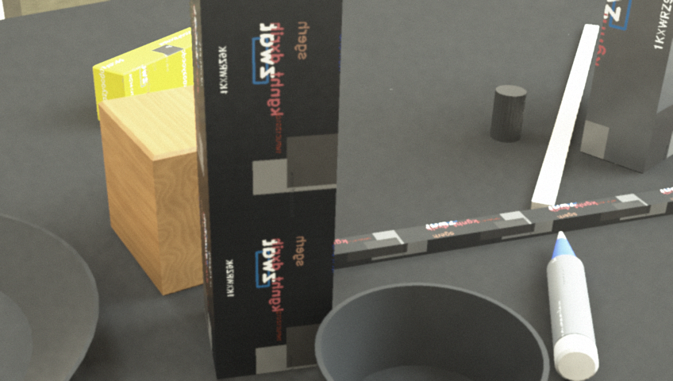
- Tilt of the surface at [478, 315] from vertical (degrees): 10°
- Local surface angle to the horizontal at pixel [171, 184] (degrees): 90°
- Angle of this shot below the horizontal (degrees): 28°
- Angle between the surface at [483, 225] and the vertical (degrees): 90°
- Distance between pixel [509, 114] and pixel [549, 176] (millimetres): 51 millimeters
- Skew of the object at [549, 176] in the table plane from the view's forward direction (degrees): 18°
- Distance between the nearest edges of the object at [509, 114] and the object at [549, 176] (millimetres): 16 millimeters
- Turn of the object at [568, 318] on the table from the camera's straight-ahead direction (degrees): 9°
